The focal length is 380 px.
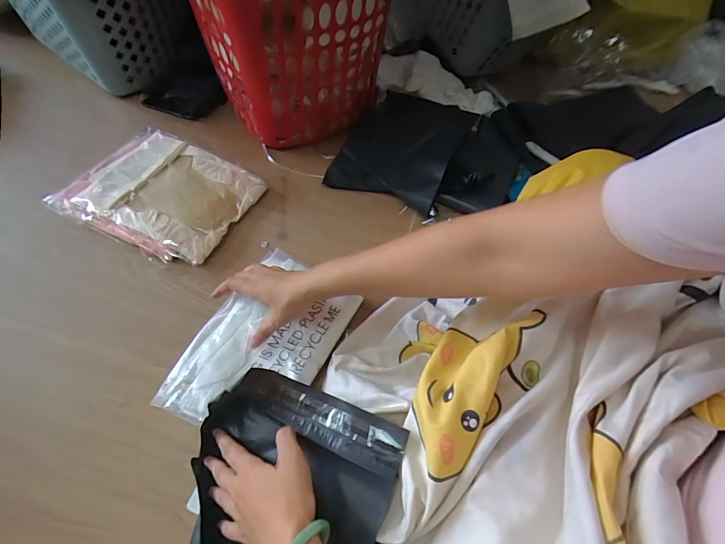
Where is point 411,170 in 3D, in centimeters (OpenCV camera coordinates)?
(8.9, -18.6, 69.8)

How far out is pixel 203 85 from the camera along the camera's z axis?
80.8 cm

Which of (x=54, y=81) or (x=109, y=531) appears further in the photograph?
(x=54, y=81)

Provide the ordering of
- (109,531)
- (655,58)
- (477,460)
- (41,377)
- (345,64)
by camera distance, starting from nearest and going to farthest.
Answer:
(477,460) < (109,531) < (41,377) < (345,64) < (655,58)

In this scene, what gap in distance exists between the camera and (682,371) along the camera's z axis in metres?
0.34

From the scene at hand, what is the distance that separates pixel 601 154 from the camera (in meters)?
0.48

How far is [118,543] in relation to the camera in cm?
43.0

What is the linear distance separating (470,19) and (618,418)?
77.2 cm

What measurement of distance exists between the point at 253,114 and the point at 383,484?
63.6 centimetres

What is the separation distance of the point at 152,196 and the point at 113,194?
64 mm

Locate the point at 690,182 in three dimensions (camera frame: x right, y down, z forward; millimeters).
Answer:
(176, -48, 205)

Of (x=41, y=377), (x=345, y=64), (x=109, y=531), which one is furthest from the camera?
(x=345, y=64)

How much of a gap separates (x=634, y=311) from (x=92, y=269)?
0.73m

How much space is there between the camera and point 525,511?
336mm

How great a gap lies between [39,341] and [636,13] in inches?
50.62

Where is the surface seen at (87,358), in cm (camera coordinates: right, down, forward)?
(-38.5, 12.2, 53.4)

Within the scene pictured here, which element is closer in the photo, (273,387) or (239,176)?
(273,387)

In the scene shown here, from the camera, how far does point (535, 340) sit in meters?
0.41

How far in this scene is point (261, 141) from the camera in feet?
2.47

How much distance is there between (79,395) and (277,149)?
52.0 cm

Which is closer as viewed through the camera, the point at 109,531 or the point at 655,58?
the point at 109,531

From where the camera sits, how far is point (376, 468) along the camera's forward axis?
0.38 m

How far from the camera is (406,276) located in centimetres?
39.1
